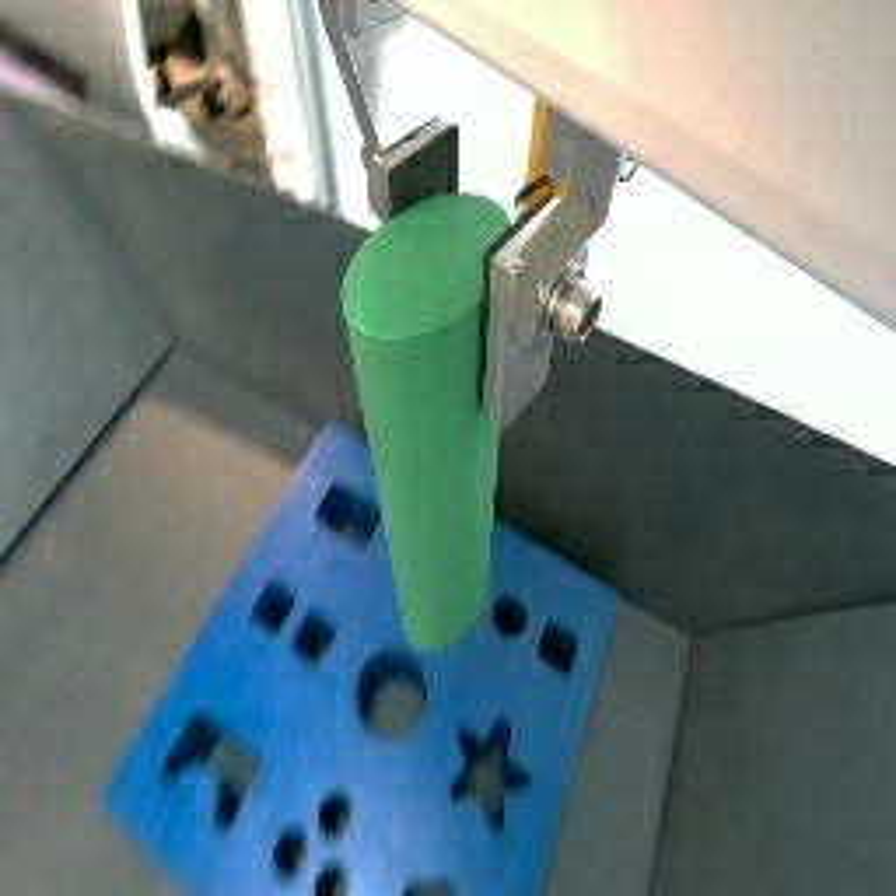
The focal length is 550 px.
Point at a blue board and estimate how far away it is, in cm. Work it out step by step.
Pixel: (299, 743)
Endpoints: (208, 624), (550, 829)
Size in the image = sqrt((550 - 208)**2 + (829 - 624)**2) = 399 px
Physical size ~ 22.5 cm
Distance from the camera = focal length * physical size / size in the image = 550 * 22.5 / 399 = 31.0 cm
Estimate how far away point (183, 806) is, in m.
0.300
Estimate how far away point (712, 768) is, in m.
0.334
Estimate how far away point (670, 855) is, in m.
0.325
